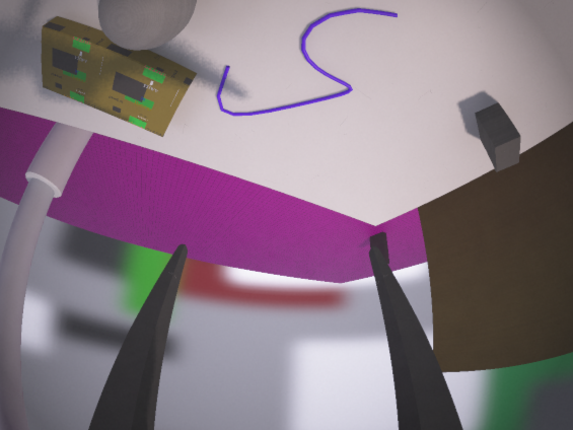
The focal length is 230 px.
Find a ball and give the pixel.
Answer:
[146,6]

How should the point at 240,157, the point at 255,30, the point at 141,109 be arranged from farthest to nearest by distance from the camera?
the point at 240,157
the point at 141,109
the point at 255,30

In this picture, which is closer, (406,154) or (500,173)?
(406,154)

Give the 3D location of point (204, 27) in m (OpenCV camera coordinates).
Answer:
(-0.054, -0.126, 0.114)

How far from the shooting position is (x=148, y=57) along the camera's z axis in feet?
0.395

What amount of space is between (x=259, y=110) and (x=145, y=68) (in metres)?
0.101

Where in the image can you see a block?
(498, 136)

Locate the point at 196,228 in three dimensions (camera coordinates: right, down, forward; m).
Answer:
(-1.129, 0.174, 2.765)

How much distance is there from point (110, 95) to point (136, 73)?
0.039 metres

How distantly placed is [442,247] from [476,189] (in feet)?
0.540

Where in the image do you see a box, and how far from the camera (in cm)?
[112, 75], 11.8 cm

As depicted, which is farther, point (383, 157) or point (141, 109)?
point (383, 157)

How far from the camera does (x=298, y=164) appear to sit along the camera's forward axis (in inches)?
10.03

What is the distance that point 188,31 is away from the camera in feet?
0.378

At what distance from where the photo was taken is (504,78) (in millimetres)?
114

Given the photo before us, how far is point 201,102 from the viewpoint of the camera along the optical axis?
17.6 centimetres

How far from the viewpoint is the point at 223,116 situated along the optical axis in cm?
19.1

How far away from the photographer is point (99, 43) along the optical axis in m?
0.093

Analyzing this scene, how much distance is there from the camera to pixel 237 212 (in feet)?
7.559
